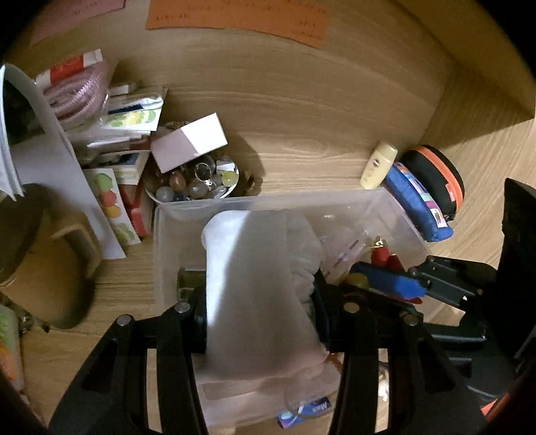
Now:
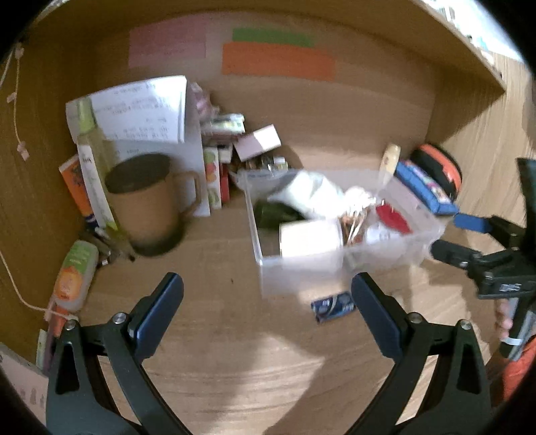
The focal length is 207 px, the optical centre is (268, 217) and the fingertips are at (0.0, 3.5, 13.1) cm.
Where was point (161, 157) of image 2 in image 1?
[35, 195]
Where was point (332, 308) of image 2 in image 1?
[299, 412]
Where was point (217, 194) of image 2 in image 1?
[129, 230]
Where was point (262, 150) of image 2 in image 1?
[196, 155]
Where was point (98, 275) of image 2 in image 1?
[24, 346]
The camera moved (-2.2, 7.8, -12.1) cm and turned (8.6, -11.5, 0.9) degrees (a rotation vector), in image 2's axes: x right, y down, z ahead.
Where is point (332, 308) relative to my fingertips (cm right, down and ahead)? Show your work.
Same point in image 1: (299, 412)
Lens distortion: too large to triangulate
Depth ≈ 20.1 cm
Right of the camera ≈ 6.9 cm
Down from the camera ≈ 9.9 cm
Offset = (right, down, depth) − fingertips = (6.9, 9.9, 20.1) − (0.0, 3.5, 13.1) = (6.9, 6.4, 7.0) cm
Between the fingers? no
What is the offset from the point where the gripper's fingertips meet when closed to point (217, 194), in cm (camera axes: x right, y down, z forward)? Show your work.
Same point in image 1: (129, 230)
Lens distortion: large, but it mostly cancels out here
Without the rotation = (129, 230) rotated by (-8.6, 11.5, -0.9) degrees = (181, 261)
Parallax in y = 261 − 194 = 67 px
Pixels from centre = 261 − 217 = 44 px
Depth = (focal length × move down − pixels from centre × move ahead) ÷ parallax = (207 × 7.8 − 44 × (-12.1)) ÷ 67 = (1614.6 − (-532.4)) ÷ 67 = 2147 ÷ 67 = 32.0 cm
Right of the camera ≈ -8.1 cm
Down from the camera ≈ -3.6 cm
Offset = (right, down, depth) − fingertips = (-8.1, -3.6, 32.0) − (0.0, 3.5, 13.1) = (-8.1, -7.1, 18.9) cm
Between the fingers? no
